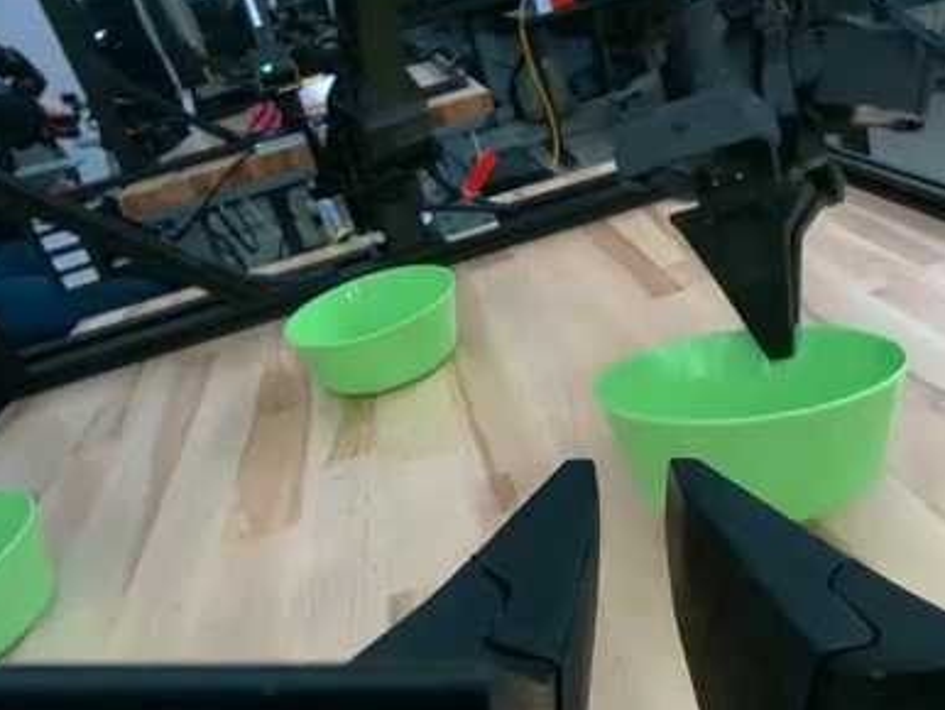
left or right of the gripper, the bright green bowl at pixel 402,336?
Left
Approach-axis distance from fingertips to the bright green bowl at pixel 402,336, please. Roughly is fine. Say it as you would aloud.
Thirty-eight centimetres
